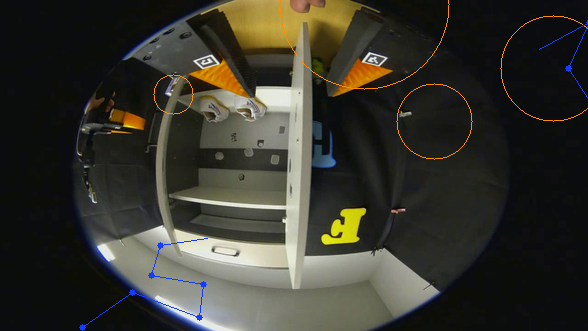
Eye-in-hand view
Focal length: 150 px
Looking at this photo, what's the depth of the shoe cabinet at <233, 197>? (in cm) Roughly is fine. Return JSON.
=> {"result_cm": 53}
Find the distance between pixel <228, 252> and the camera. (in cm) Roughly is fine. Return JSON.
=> {"result_cm": 44}
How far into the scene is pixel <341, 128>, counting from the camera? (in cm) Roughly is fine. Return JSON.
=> {"result_cm": 87}
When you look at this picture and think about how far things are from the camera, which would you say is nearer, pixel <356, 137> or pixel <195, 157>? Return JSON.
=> {"result": "pixel <195, 157>"}
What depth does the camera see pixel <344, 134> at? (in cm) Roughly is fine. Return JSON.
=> {"result_cm": 87}
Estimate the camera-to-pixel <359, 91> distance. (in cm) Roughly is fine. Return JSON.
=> {"result_cm": 85}
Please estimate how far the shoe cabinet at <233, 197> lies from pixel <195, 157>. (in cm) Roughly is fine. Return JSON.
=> {"result_cm": 34}
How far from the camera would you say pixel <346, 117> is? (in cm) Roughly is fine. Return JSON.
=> {"result_cm": 86}
